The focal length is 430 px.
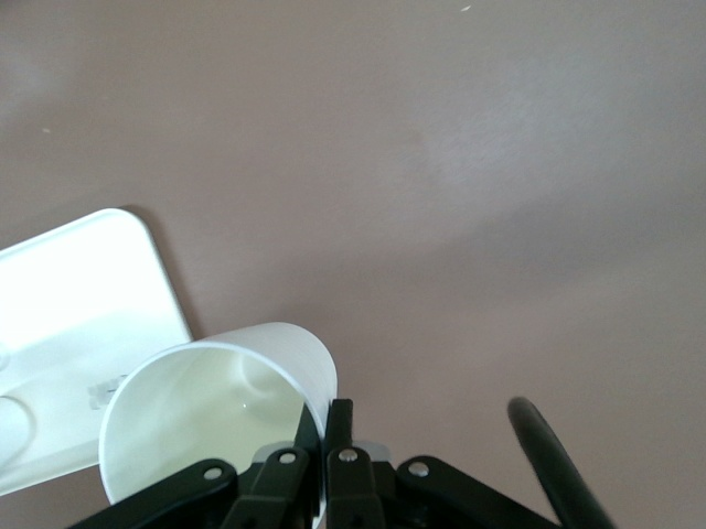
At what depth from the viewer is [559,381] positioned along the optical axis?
1.214 feet

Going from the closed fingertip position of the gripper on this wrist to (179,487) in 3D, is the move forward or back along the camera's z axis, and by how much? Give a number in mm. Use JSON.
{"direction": "back", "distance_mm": 60}

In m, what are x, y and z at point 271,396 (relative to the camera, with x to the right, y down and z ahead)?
(-0.043, 0.066, 0.217)

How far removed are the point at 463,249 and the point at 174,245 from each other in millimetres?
257

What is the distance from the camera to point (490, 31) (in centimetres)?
34.3

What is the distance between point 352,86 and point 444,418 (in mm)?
301

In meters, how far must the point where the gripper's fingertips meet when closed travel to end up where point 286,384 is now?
0.060

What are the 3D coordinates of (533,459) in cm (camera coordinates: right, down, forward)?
(4.6, 5.0, 11.0)

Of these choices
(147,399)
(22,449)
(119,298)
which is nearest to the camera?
(147,399)

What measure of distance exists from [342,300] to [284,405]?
16.9 cm

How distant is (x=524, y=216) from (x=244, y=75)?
0.267m

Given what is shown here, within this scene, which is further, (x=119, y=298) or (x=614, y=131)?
(x=119, y=298)

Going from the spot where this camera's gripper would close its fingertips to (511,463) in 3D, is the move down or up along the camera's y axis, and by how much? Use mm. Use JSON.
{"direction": "down", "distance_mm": 118}

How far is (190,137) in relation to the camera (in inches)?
14.70

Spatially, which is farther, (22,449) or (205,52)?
(22,449)

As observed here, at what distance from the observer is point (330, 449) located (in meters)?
0.124

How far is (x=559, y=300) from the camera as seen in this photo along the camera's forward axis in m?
0.362

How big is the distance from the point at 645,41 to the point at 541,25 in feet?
0.269

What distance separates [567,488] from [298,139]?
1.082 ft

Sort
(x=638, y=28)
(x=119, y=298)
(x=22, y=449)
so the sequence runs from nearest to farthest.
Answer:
(x=638, y=28) → (x=119, y=298) → (x=22, y=449)

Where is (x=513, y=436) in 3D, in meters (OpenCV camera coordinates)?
(0.141, 0.153, 0.379)

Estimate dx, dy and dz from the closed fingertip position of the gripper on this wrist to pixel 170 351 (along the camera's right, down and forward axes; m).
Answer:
(-0.050, -0.032, -0.025)

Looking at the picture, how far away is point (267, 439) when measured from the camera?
20.4 cm

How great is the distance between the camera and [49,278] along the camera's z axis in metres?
0.398

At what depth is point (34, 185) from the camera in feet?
1.280

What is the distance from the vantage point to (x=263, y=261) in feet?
1.250

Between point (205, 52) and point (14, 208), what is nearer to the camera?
point (205, 52)
